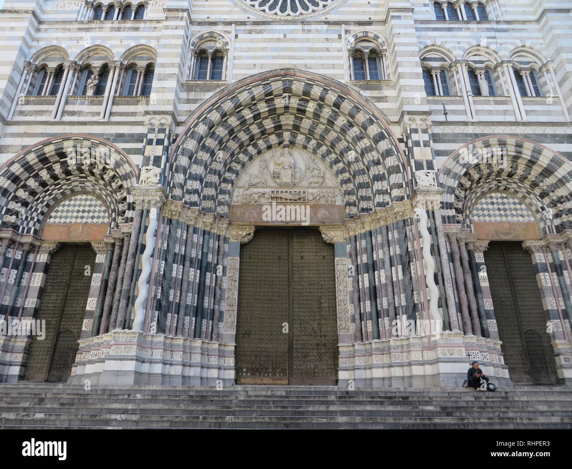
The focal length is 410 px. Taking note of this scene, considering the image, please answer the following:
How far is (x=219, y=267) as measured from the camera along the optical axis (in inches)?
498

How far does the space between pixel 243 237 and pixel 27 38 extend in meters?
10.2

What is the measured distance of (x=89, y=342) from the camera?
1105cm

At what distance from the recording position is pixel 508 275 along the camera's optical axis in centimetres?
1261

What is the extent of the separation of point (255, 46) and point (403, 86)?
5.25 meters

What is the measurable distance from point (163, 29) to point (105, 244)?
7.55 meters

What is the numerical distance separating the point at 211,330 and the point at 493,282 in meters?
8.60

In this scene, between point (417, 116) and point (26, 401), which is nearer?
point (26, 401)

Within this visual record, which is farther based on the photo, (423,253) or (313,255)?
(313,255)

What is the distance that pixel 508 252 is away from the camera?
1291 cm

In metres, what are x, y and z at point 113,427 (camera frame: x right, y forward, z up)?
(-2.73, 6.51, -3.05)

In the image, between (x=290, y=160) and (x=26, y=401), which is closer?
(x=26, y=401)

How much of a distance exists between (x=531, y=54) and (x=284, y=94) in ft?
28.6

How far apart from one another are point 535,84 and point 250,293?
1196 centimetres

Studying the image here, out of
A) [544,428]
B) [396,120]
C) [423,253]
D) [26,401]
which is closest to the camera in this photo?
[544,428]

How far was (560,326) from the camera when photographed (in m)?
11.8

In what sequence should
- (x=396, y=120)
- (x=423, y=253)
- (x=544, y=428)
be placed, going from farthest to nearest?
(x=396, y=120) → (x=423, y=253) → (x=544, y=428)

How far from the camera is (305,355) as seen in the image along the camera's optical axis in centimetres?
1224

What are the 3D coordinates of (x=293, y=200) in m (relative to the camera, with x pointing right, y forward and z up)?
(0.24, 13.53, 1.11)

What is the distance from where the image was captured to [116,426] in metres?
6.52

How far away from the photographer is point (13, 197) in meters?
12.6

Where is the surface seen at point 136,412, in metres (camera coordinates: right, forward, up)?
(-2.57, 7.07, -3.06)

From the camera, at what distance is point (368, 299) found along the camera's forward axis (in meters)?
11.9
